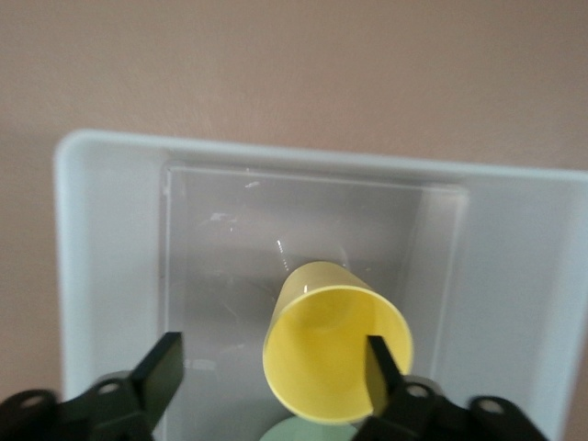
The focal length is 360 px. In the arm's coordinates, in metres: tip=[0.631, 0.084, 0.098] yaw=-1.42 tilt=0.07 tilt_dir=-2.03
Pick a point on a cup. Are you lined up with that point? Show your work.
Cup: pixel (327, 311)
Going straight down, the gripper lands at: (274, 339)
Gap right in the image ~ 0.038 m
Gap up in the image ~ -0.016 m (measured in the arm's xy plane; from this camera angle, the point appears above the landing spot)
Image right, in the arm's axes = (cos(yaw), sin(yaw)) = (cos(-1.42), sin(-1.42)) = (0.150, -0.989)
Image up, in the arm's axes = (-sin(yaw), cos(yaw)) = (0.989, 0.150)
Move = gap right * image right + gap up * image up = 0.038 * (0.150, -0.989) + (-0.016) * (0.989, 0.150) = (-0.010, -0.040) m
Goal = tip + move = (0.631, 0.084) + (-0.010, -0.040) = (0.621, 0.044) m
Distance to move = sqrt((-0.010)**2 + (-0.040)**2) = 0.041 m
Lined up (within 0.02 m)? 0.041 >= 0.02, so no
